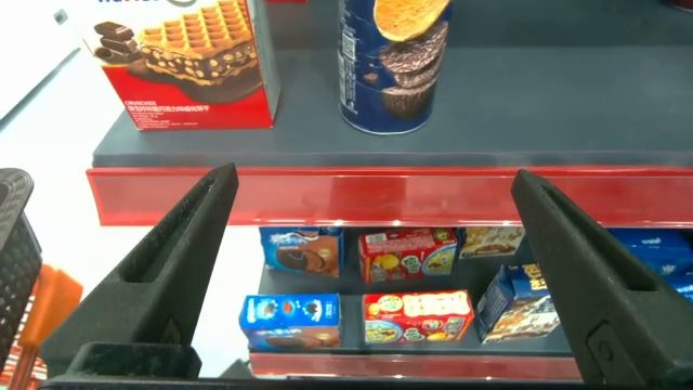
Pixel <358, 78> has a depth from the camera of 21.0 cm.
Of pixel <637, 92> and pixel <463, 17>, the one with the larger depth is pixel <463, 17>.
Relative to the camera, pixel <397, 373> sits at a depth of 52.3 cm.
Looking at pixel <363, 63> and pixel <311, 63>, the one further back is pixel <311, 63>.
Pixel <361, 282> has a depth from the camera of 57.8 cm.
